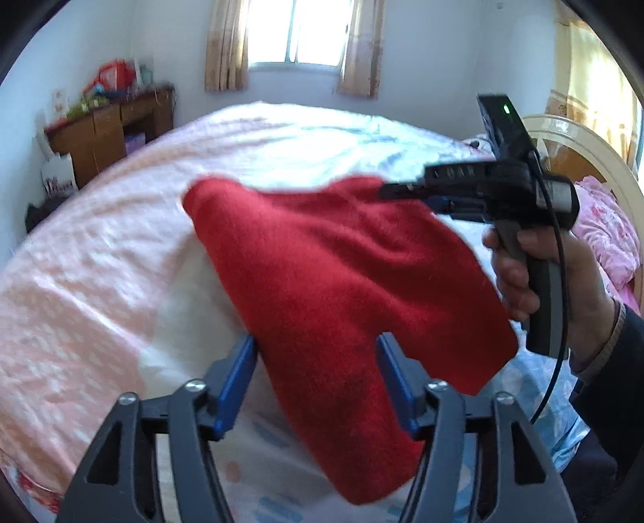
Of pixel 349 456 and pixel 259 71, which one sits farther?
pixel 259 71

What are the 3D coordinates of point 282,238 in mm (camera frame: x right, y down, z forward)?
(-19, -21, 144)

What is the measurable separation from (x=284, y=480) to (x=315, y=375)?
6.6cm

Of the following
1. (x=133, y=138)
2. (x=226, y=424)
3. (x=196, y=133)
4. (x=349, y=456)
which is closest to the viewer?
(x=226, y=424)

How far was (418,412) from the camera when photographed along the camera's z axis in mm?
63

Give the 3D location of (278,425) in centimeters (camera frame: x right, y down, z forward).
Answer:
(-2.0, 8.4, 11.6)

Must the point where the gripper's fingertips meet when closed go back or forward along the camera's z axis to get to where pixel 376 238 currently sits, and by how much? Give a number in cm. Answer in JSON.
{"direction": "forward", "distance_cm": 3.3}

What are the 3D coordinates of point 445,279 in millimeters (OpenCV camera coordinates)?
(81, 3, 137)

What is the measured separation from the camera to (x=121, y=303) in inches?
5.76

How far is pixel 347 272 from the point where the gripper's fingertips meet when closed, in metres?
0.04

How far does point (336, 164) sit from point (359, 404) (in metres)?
0.41

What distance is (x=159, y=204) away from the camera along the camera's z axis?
250 millimetres

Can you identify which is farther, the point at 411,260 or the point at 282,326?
the point at 411,260

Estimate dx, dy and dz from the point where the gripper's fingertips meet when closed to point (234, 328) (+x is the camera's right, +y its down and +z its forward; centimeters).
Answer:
(-5.3, 0.2, 2.5)

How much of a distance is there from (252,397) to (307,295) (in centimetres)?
6.8

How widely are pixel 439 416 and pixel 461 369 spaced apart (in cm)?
8.0

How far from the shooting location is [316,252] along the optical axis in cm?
14.5

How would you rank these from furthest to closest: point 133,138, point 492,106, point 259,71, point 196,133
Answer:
point 259,71 > point 133,138 > point 196,133 > point 492,106

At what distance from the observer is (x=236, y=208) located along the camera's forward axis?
0.518 feet

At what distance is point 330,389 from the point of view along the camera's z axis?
100 mm

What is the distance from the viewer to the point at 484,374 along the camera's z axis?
11.5 centimetres

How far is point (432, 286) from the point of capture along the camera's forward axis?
0.448ft

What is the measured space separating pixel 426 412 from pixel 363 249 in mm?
108

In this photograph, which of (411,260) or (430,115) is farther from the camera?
(430,115)

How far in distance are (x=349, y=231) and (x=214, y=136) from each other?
0.47m

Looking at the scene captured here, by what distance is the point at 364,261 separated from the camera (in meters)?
0.15

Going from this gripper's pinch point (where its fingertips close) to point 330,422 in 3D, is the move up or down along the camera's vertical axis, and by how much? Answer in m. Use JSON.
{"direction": "down", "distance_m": 0.032}
